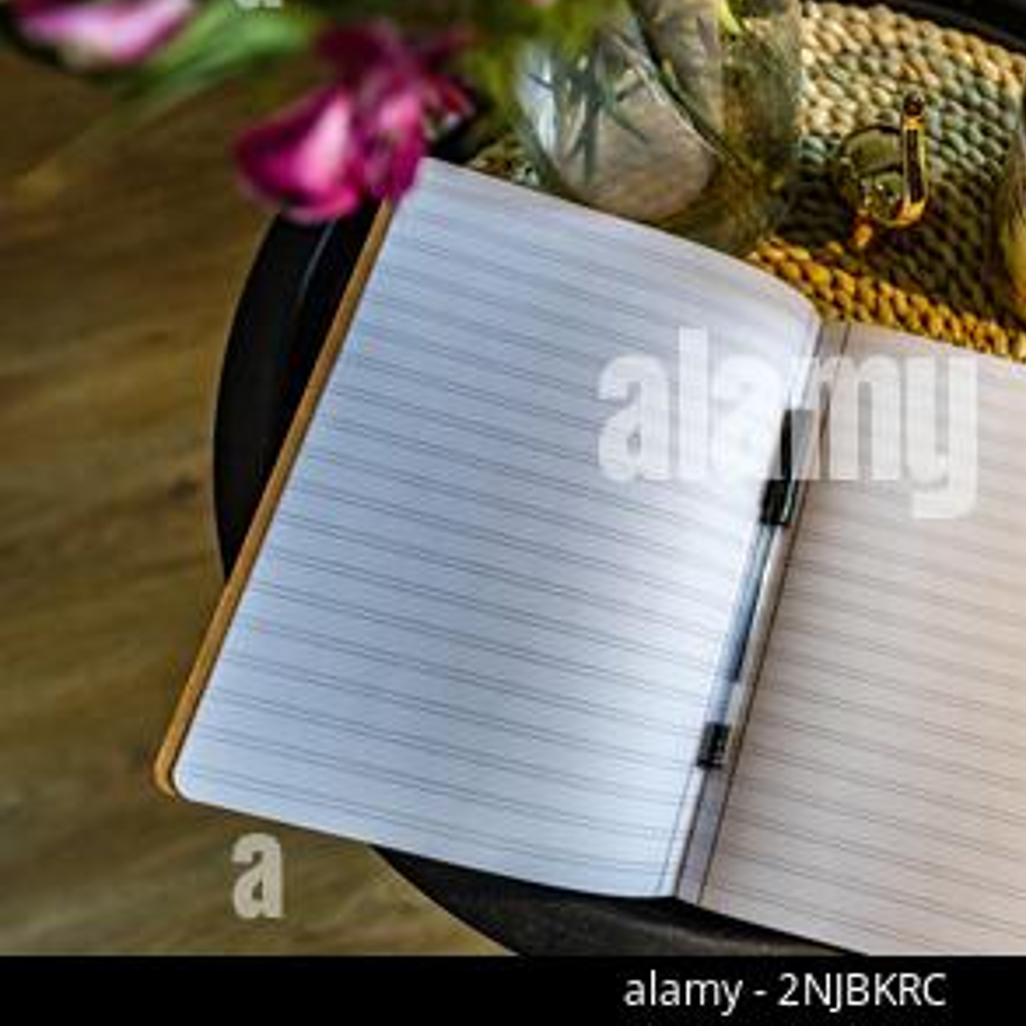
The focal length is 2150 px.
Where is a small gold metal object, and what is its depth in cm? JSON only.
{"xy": [884, 173], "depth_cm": 68.6}
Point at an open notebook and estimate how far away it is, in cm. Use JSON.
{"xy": [705, 614], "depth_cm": 60.8}
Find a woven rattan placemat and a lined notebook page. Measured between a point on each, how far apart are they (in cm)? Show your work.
Woven rattan placemat: at (961, 225), depth ≈ 69.9 cm
Lined notebook page: at (498, 555), depth ≈ 60.0 cm
Gap in the image plane ≈ 17.2 cm
Depth gap = 69.9 - 60.0 = 9.9 cm
Distance = sqrt(gap in the image plane^2 + depth gap^2) = sqrt(17.2^2 + 9.9^2) = 19.8 cm
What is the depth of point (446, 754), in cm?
58.9
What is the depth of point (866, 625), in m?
0.62
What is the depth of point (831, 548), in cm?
63.1
